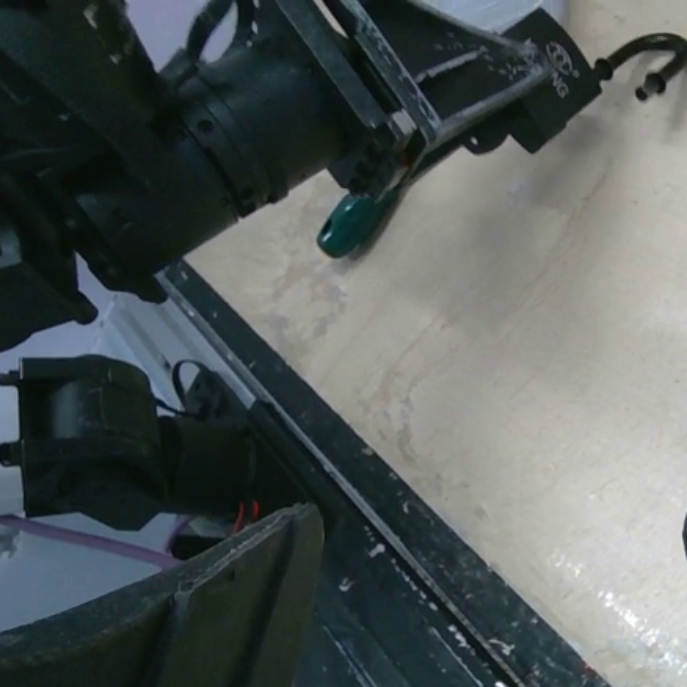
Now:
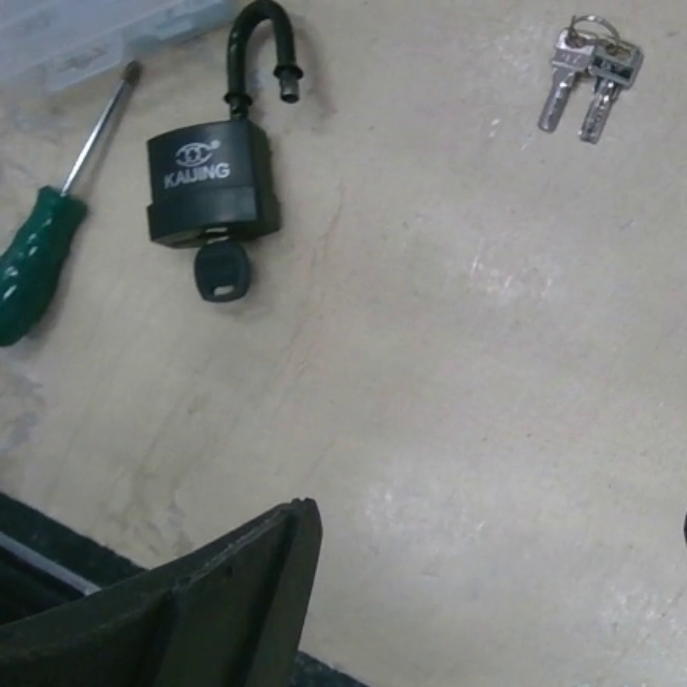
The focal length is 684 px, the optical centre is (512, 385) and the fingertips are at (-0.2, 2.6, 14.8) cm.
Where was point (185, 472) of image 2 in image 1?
[424, 375]
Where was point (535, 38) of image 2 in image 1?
out of view
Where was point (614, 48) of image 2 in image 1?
out of view
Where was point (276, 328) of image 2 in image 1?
[527, 267]
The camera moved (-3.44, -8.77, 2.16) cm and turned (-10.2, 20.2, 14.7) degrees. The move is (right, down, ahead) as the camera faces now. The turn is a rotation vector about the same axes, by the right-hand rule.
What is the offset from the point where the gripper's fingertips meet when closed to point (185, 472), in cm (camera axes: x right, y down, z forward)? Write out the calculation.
Same point in image 1: (424, 375)
Lens distortion: small
Without the rotation = (424, 375) rotated by (10.2, -20.2, -14.7) degrees = (137, 303)
Parallax in y = 303 - 472 = -169 px
Pixels from centre = 303 - 385 = -82 px
Depth = (focal length * move down - pixels from centre * move ahead) / parallax = (684 * (-8.77) - (-82) * 2.16) / (-169) = (-5998.68 - (-177.12)) / (-169) = -5821.56 / (-169) = 34.4 cm
Right of the camera ≈ -16.6 cm
Down from the camera ≈ 4.4 cm
Offset = (right, down, depth) - fingertips = (-16.6, 4.4, 34.4) - (-0.2, 2.6, 14.8) = (-16.4, 1.8, 19.6) cm
Between the fingers? no
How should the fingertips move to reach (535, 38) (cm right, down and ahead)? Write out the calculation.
Same point in image 1: out of view, so can't triangulate
Depth by eye ≈ 28.5 cm
Right of the camera = (x - centre x) * depth / focal length = (535 - 512) * 28.5 / 684 = 1.0 cm
Down from the camera = (y - centre y) * depth / focal length = (38 - 385) * 28.5 / 684 = -14.5 cm
Offset = (right, down, depth) - fingertips = (1.0, -14.5, 28.5) - (-0.2, 2.6, 14.8) = (1.2, -17.1, 13.7) cm
Between the fingers? no
